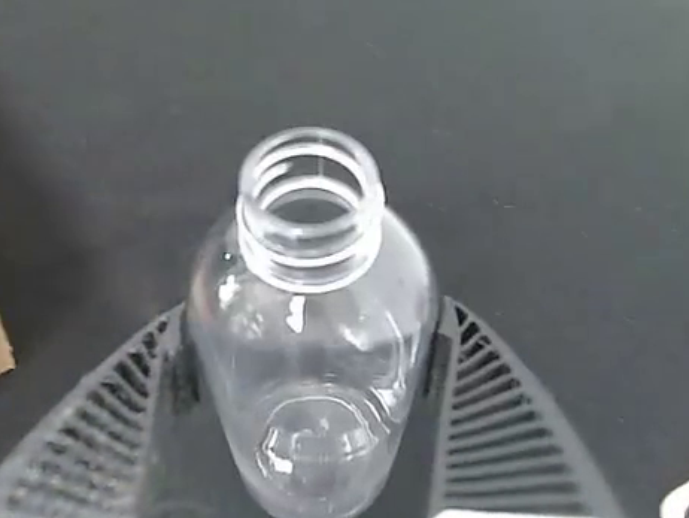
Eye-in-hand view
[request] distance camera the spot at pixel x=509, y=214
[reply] It's about 25.3 centimeters away.
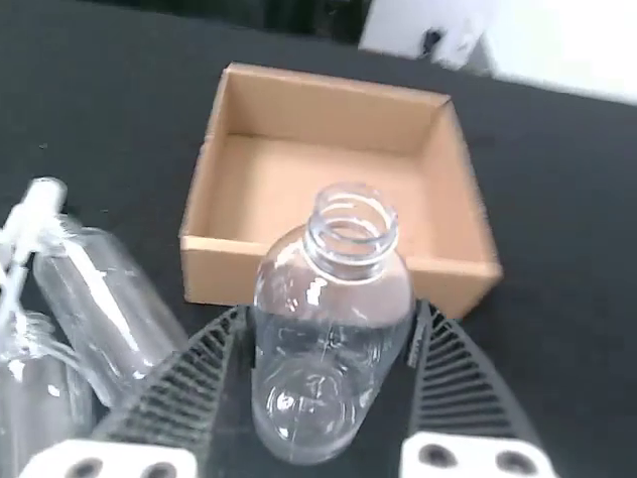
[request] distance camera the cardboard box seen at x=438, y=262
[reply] It's about 21.7 centimeters away.
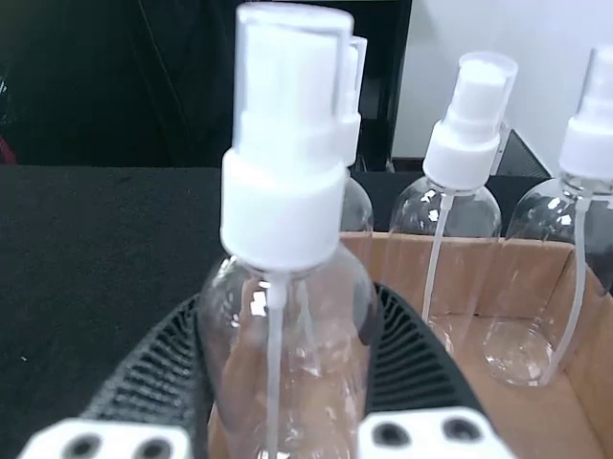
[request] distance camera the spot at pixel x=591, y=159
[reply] It's about 15.9 centimeters away.
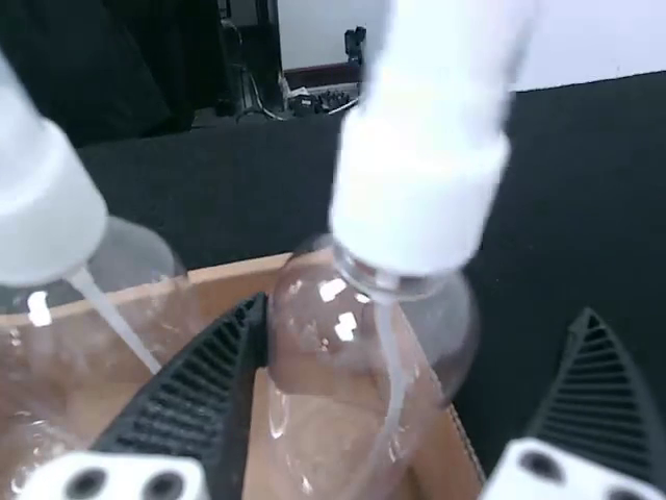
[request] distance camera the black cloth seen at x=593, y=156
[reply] It's about 24.8 centimeters away.
